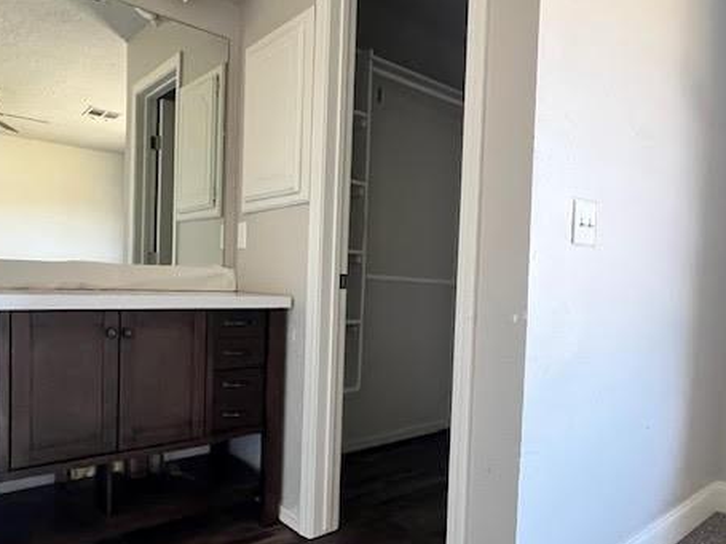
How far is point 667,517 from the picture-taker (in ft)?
6.25

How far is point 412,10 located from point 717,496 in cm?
285

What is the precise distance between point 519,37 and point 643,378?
1.15 meters

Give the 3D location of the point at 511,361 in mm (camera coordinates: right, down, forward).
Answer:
(370, 225, 1303)

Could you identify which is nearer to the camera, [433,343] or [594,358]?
[594,358]

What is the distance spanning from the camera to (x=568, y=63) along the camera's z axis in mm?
1378

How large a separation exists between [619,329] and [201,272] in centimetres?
160

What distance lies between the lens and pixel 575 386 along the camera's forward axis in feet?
4.72

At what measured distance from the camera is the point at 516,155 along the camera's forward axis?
4.32ft

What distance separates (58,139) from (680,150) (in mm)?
2276

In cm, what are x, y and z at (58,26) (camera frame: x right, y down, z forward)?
(-113, -91, 200)

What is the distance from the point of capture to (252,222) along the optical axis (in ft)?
7.54

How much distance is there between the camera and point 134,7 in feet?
7.02

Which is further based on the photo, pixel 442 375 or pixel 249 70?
pixel 442 375

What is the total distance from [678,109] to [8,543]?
2601mm

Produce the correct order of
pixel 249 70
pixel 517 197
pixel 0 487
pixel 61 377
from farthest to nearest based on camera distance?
pixel 249 70 → pixel 0 487 → pixel 61 377 → pixel 517 197

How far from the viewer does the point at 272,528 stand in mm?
1978

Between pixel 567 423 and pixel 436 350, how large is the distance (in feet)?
6.63

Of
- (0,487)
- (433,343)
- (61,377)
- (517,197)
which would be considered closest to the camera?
(517,197)

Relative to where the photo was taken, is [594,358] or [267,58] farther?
[267,58]

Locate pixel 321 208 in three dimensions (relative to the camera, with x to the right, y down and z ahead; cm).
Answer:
(-15, -23, 193)

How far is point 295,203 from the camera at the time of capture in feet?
6.73

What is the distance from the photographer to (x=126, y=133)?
7.13 ft
